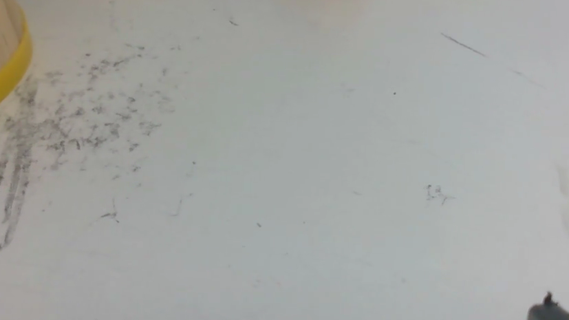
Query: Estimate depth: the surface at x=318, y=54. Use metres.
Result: The depth is 0.38 metres.
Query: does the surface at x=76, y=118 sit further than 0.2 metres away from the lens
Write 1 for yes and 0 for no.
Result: 1
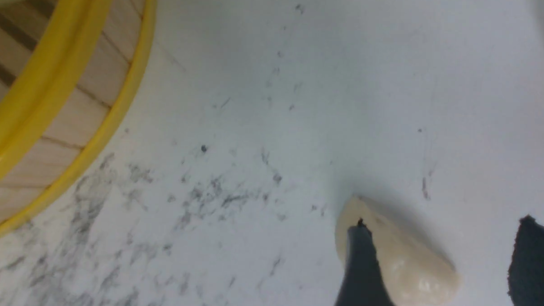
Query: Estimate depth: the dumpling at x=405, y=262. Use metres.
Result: The depth is 0.16 metres.
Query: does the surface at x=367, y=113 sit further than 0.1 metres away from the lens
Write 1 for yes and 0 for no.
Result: 1
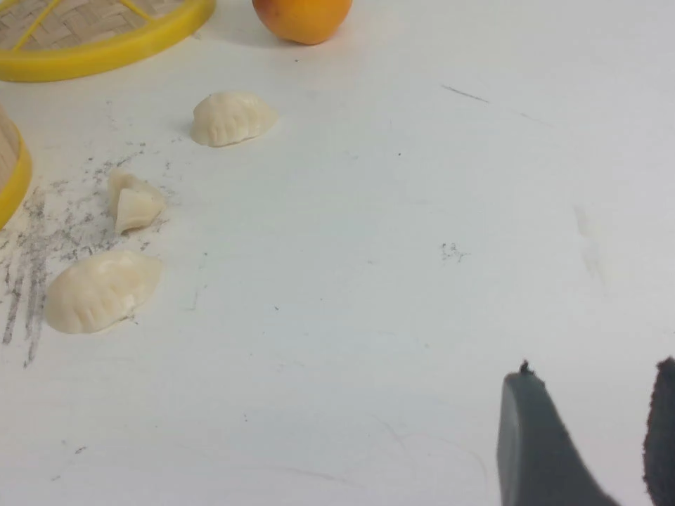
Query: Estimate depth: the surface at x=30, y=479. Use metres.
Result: The depth is 0.24 metres.
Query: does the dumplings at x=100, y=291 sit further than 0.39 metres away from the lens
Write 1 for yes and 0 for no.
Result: 0
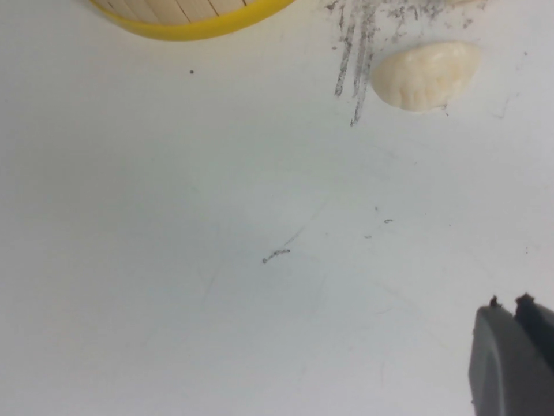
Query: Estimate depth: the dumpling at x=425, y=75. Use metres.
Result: The depth is 0.26 metres.
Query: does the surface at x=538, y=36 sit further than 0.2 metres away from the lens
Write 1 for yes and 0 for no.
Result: 1
